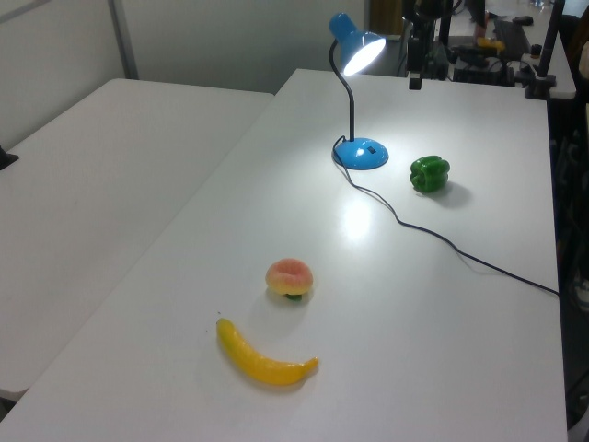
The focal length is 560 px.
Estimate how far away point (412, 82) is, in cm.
100.4
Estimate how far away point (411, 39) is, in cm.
93.9
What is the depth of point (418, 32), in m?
0.95
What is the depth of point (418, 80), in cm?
99.8
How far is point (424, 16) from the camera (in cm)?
93.9
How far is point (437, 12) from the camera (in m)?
0.94
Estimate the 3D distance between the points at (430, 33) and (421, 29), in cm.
2.5
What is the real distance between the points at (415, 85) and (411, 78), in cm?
1.4
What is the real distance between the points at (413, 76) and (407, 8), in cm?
11.5
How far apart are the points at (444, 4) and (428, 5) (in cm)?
3.6
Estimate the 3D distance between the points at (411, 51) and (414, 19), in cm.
5.2
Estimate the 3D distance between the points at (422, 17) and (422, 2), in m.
0.02
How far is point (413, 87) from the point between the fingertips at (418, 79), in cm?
4.1
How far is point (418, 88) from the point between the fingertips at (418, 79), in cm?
4.1
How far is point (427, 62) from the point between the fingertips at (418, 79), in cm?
4.2
